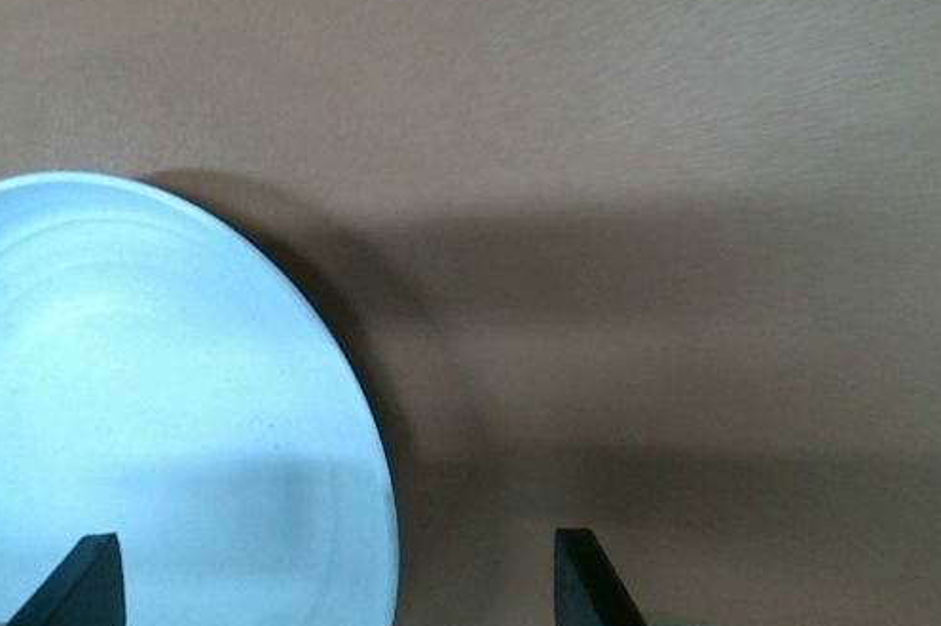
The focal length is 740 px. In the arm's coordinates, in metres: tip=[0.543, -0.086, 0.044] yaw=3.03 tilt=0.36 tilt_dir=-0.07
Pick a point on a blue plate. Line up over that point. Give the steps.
Blue plate: at (76, 359)
Going straight down, the gripper lands at: (389, 487)
Gap right in the picture ≈ -0.111 m
Gap up in the picture ≈ 0.024 m
Picture right, in the arm's axes = (cos(yaw), sin(yaw)) = (cos(3.03), sin(3.03)) = (-0.994, 0.111)
Picture up, in the arm's axes = (-sin(yaw), cos(yaw)) = (-0.111, -0.994)
Move = gap right × picture right + gap up × picture up = -0.111 × (-0.994, 0.111) + 0.024 × (-0.111, -0.994) = (0.108, -0.036) m
Target = tip + move = (0.543, -0.086) + (0.108, -0.036) = (0.651, -0.122) m
Distance to move = √(0.108² + (-0.036)²) = 0.114 m
Lined up before the move (within 0.02 m)? 0.114 ≥ 0.02, so no
